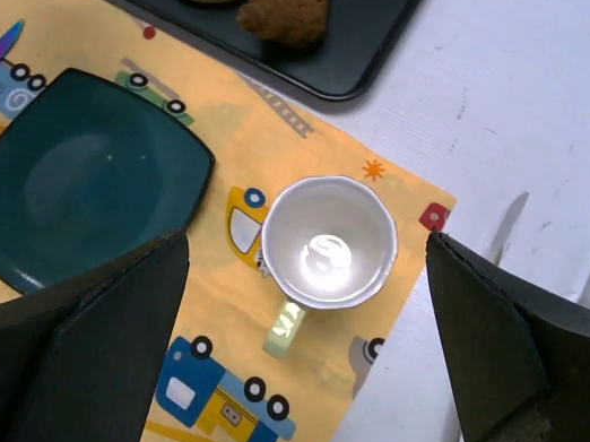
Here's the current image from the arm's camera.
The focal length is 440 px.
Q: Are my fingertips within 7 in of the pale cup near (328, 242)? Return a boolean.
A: True
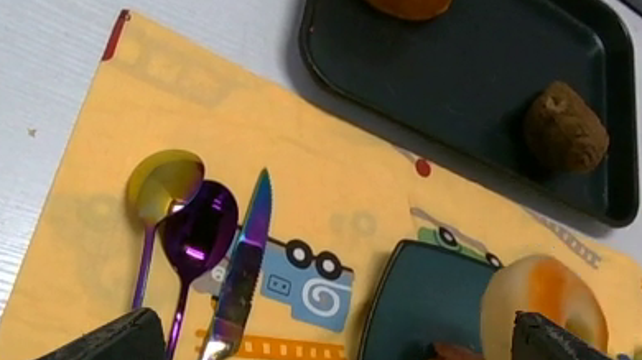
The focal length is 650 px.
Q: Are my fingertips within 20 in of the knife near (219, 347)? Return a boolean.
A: True
